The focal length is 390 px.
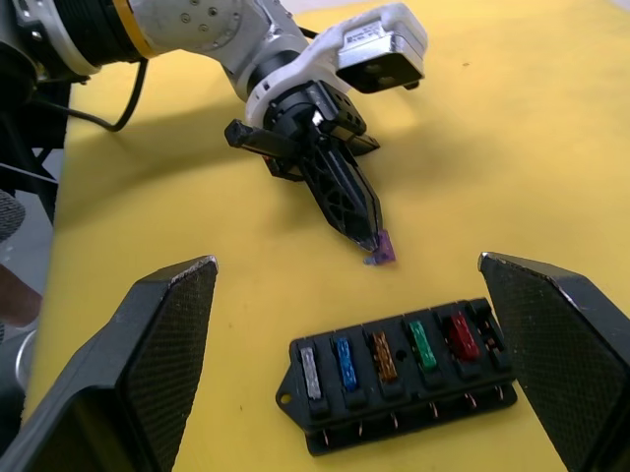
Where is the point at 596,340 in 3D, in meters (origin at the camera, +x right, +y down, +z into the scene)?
(0.046, 0.017, 0.062)

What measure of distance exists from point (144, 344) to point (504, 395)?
0.526 feet

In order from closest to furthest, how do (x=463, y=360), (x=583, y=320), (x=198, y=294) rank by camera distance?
(x=583, y=320), (x=198, y=294), (x=463, y=360)

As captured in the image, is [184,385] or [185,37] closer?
[184,385]

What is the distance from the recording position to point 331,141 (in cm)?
23.0

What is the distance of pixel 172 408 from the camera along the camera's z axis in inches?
2.88

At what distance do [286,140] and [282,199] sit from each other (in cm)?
4.8

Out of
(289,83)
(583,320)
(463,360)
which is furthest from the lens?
(289,83)

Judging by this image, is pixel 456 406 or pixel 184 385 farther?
pixel 456 406

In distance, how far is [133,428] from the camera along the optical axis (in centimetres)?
6.0

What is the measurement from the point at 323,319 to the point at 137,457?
146 mm

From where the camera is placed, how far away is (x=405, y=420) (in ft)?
0.53

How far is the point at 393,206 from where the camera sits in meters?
0.25

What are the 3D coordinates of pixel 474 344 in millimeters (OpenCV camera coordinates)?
(68, 47, 163)

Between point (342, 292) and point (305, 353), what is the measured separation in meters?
0.06

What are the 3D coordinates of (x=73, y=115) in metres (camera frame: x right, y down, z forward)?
(-0.208, -0.102, 0.330)

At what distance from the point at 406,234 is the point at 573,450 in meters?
0.17

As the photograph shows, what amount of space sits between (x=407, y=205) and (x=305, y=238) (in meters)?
0.07

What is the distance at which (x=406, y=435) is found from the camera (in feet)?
0.56

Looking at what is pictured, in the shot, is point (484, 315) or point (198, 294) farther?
point (484, 315)

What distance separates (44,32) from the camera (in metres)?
0.23

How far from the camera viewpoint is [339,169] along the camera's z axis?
0.737ft

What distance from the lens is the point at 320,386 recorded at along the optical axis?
15.8 cm
